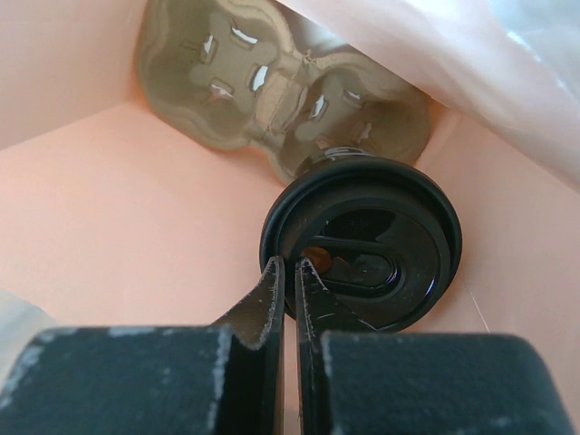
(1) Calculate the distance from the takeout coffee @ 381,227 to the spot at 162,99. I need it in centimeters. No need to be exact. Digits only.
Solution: 19
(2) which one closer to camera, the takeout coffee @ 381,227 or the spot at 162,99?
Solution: takeout coffee @ 381,227
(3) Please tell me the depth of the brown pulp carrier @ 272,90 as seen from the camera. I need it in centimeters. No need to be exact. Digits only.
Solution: 23
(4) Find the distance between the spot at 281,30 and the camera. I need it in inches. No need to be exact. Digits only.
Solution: 9
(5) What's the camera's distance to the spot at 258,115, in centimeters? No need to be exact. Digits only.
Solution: 24
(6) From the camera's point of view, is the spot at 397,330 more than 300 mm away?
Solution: no
